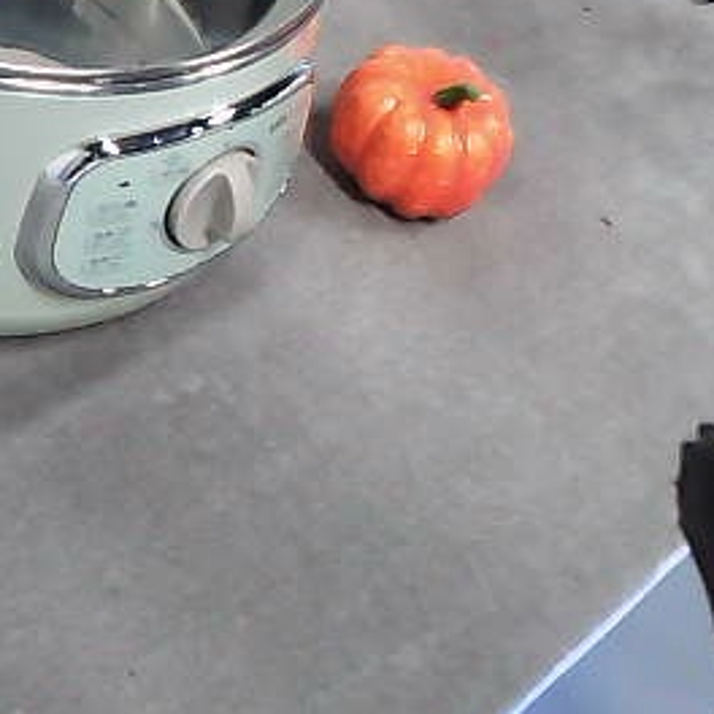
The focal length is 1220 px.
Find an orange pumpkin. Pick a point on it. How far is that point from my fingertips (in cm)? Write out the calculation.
Where the fingertips would meet: pixel (272, 471), depth ≈ 13.3 cm
Orange pumpkin: pixel (420, 114), depth ≈ 53.8 cm
Ahead = object depth - fingertip depth = 53.8 - 13.3 = 40.5 cm
Right of the fingertips ≈ 6.5 cm
Down from the fingertips ≈ -7.5 cm
Total distance = sqrt(ahead^2 + right^2 + down^2) = sqrt(40.5^2 + 6.5^2 + (-7.5)^2) = 41.7 cm
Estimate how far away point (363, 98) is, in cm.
54.5
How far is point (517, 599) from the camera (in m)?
0.435
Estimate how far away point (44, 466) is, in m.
0.424
